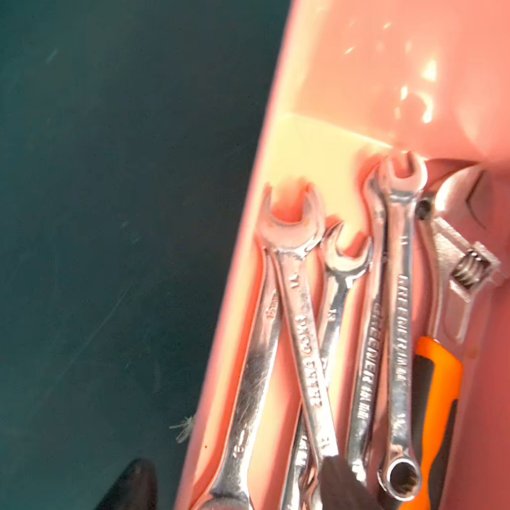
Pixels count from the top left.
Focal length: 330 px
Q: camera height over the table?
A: The camera is at 16.0 centimeters.
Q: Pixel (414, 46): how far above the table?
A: It's 4.8 centimeters up.
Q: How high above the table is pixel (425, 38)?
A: Its height is 5.1 centimeters.
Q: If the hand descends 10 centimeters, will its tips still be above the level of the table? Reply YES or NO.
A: NO.
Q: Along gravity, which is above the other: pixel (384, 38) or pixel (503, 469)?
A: Pixel (384, 38) is higher.
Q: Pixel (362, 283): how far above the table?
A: It's 0.0 centimeters up.
